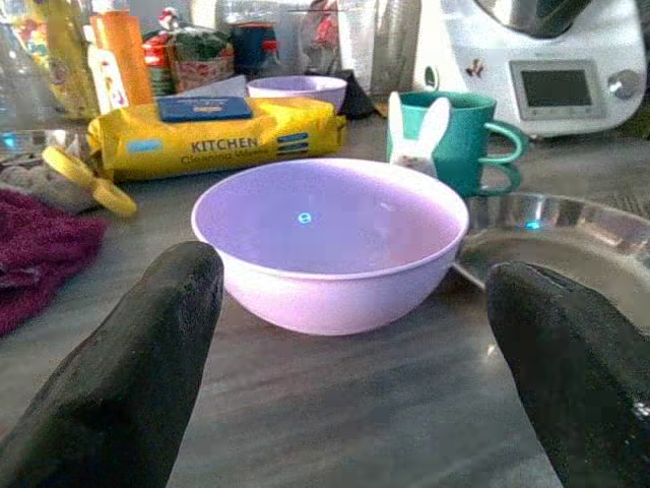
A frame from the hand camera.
Please tell me the depth of the lilac bowl at (331,239) as seen from the camera. Roughly is fine.
Answer: About 257 mm
Say the depth of the surface at (311,138). Roughly is fine.
Answer: About 414 mm
What distance is the surface at (549,237) from the camera at? Roughly is fine.
Answer: About 285 mm
Looking at this photo, is the surface at (50,157) farther from the camera than the surface at (78,333)?
Answer: Yes
